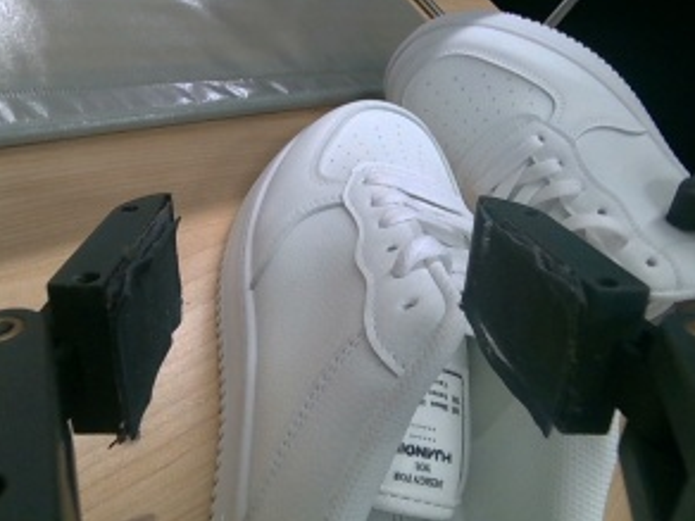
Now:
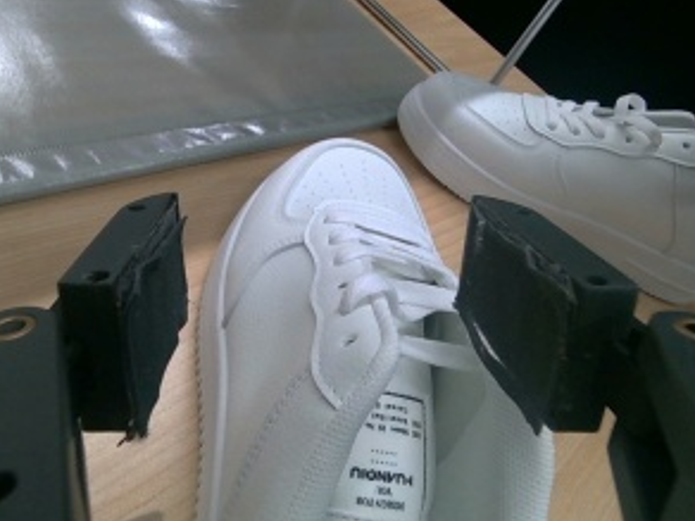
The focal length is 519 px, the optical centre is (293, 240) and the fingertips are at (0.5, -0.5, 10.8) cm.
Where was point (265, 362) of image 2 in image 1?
[305, 325]
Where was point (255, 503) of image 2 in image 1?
[301, 474]
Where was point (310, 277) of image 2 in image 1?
[353, 238]
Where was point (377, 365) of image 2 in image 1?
[444, 330]
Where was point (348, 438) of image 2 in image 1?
[410, 408]
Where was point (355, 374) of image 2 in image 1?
[420, 340]
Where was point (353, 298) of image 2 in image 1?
[410, 260]
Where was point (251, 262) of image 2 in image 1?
[283, 222]
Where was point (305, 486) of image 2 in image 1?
[362, 458]
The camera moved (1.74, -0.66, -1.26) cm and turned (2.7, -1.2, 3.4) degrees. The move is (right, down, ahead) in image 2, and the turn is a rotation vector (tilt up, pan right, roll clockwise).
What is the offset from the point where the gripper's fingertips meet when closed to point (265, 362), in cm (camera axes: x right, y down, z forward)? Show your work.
Same point in image 1: (305, 325)
Lens distortion: small
Corrected for the turn = (305, 325) rotated by (-2.7, 1.2, -3.4) degrees = (322, 349)
Shift in x = 322 - 265 = 57 px
Pixels from centre = 322 - 293 = 29 px
Depth = (focal length × move right - pixels from centre × move ahead) / shift = (519 × 1.74 - 29 × (-1.26)) / 57 = (903.06 - (-36.54)) / 57 = 939.6 / 57 = 16.5 cm
Right of the camera = (x - centre x) × depth / focal length = (265 - 293) × 16.5 / 519 = -0.9 cm
Down from the camera = (y - centre y) × depth / focal length = (362 - 240) × 16.5 / 519 = 3.9 cm
From the fingertips = (right, down, depth) - fingertips = (-0.9, 3.9, 16.5) - (0.5, -0.5, 10.8) = (-1.4, 4.4, 5.7) cm
Would the fingertips close on that exact spot? no
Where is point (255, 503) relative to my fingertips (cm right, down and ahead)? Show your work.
Same point in image 1: (301, 474)
Lens distortion: small
Corrected for the turn = (301, 474) rotated by (-2.7, 1.2, -3.4) degrees = (327, 503)
Shift in x = 327 - 255 = 72 px
Pixels from centre = 327 - 293 = 34 px
Depth = (focal length × move right - pixels from centre × move ahead) / shift = (519 × 1.74 - 34 × (-1.26)) / 72 = (903.06 - (-42.84)) / 72 = 945.9 / 72 = 13.1 cm
Right of the camera = (x - centre x) × depth / focal length = (255 - 293) × 13.1 / 519 = -1.0 cm
Down from the camera = (y - centre y) × depth / focal length = (503 - 240) × 13.1 / 519 = 6.6 cm
From the fingertips = (right, down, depth) - fingertips = (-1.0, 6.6, 13.1) - (0.5, -0.5, 10.8) = (-1.5, 7.1, 2.3) cm
Would the fingertips close on that exact spot? no
